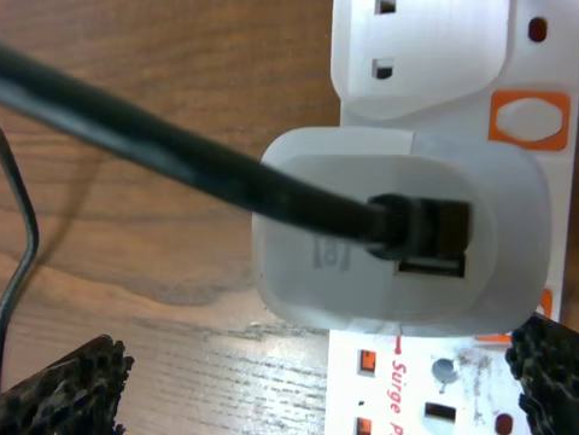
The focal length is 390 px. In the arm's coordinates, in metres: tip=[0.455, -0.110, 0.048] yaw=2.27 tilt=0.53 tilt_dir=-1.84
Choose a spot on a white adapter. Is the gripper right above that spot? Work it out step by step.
White adapter: at (331, 288)
Spot straight below the gripper: (333, 323)
Error right in the picture ≈ 0.008 m
Error up in the picture ≈ 0.019 m
Picture right, in the arm's axes = (cos(yaw), sin(yaw)) = (cos(2.27), sin(2.27)) = (-0.644, 0.765)
Picture up, in the arm's axes = (-sin(yaw), cos(yaw)) = (-0.765, -0.644)
Move = error right × picture right + error up × picture up = 0.008 × (-0.644, 0.765) + 0.019 × (-0.765, -0.644) = (-0.020, -0.006) m
Target = tip + move = (0.455, -0.110) + (-0.020, -0.006) = (0.435, -0.116) m
Length of the move = √((-0.020)² + (-0.006)²) = 0.021 m
Lined up (within 0.02 m)? 0.021 ≥ 0.02, so no
